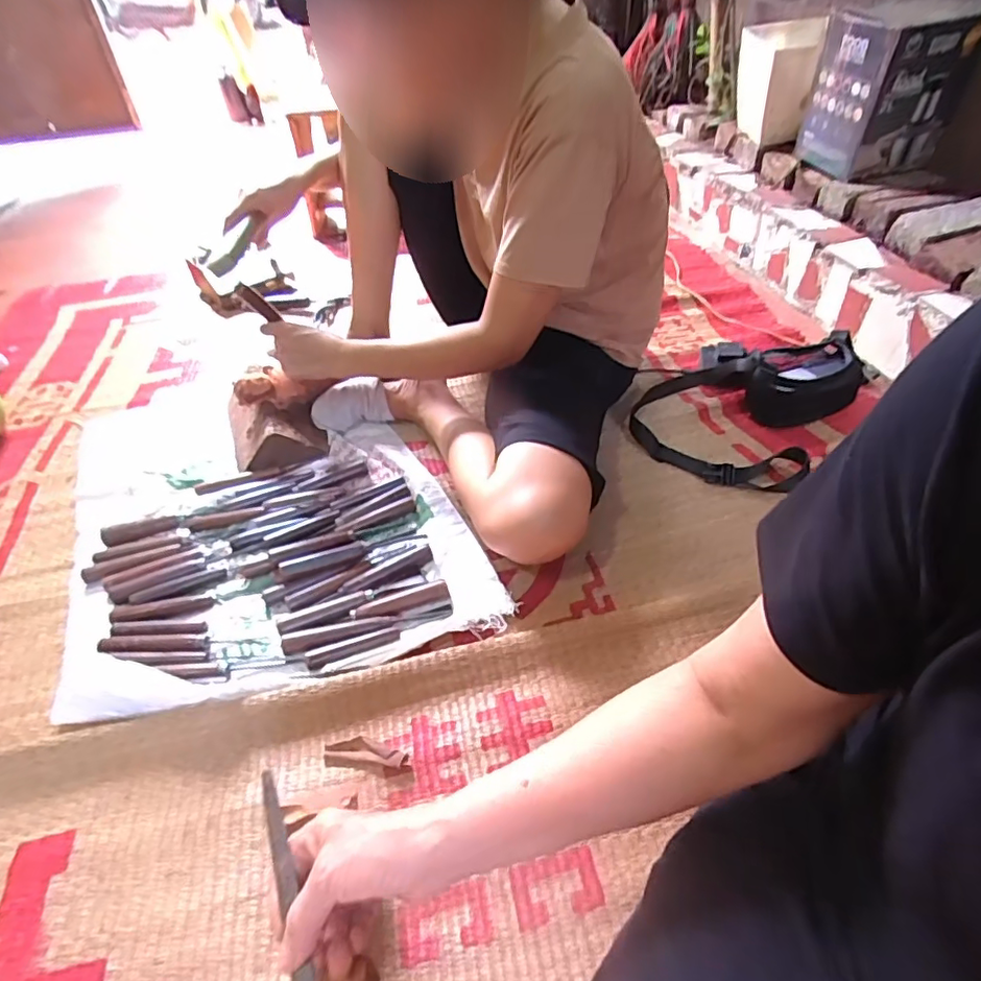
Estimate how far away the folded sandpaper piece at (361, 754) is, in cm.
56.6
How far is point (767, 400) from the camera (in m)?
0.859
